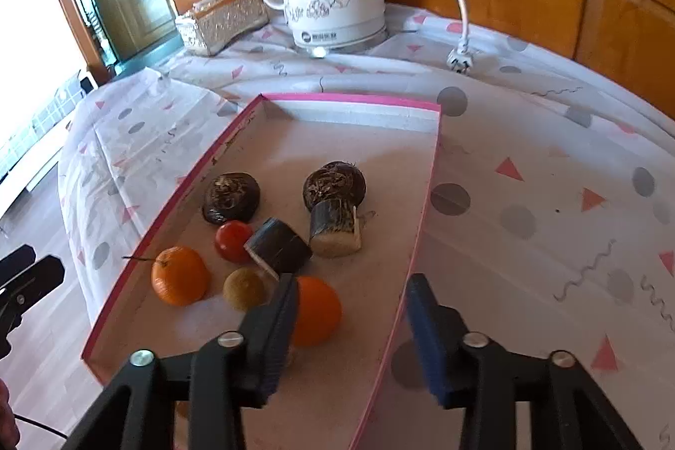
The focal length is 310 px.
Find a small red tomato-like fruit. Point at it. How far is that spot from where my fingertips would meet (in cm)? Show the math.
Where the fingertips would meet: pixel (354, 283), depth ≈ 12.9 cm
Small red tomato-like fruit: pixel (232, 234), depth ≈ 19.4 cm
Ahead = object depth - fingertip depth = 19.4 - 12.9 = 6.5 cm
Right of the fingertips ≈ -8.1 cm
Down from the fingertips ≈ -1.3 cm
Total distance = √(ahead² + right² + down²) = √(6.5² + (-8.1)² + (-1.3)²) = 10.5 cm
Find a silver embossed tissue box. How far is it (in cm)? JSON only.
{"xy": [218, 18], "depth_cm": 48.8}
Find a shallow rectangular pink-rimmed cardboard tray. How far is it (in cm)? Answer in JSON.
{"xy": [302, 439], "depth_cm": 12.7}
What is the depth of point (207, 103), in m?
0.373
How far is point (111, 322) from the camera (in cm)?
15.9
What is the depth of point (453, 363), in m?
0.070
